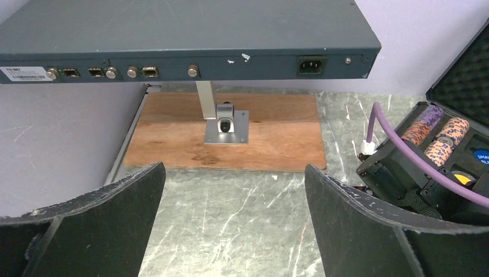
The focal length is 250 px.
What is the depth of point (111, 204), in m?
0.090
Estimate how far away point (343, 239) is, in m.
0.092
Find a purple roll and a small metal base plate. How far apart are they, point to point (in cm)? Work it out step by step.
Purple roll: at (430, 116), depth ≈ 52.7 cm
Small metal base plate: at (216, 138), depth ≈ 57.1 cm
Offset in the image plane ≈ 46.4 cm
Depth offset = 57.1 - 52.7 = 4.4 cm
Straight-line distance = sqrt(offset in the image plane^2 + depth offset^2) = sqrt(46.4^2 + 4.4^2) = 46.6 cm
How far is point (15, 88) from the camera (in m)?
0.348
